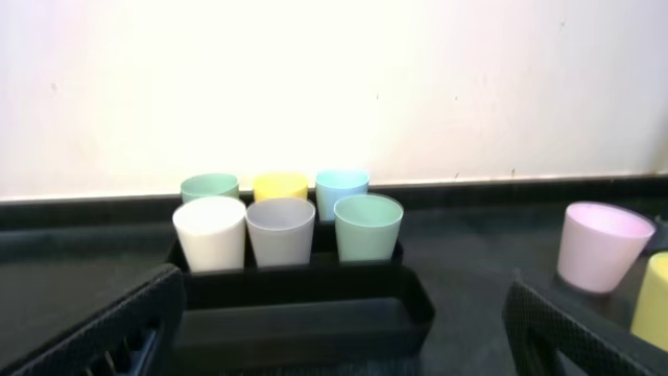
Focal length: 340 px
**Question:** A mislabeled point sits on the yellow cup at [275, 184] although it was supposed to mark the pink cup at [606, 234]. Is the mistake an offset to the right or left?
**Answer:** left

**Question:** Which way, right or left in the image, would the pink cup at [606, 234] be shoved if the yellow cup at [275, 184] were pushed straight into it?
**Answer:** right

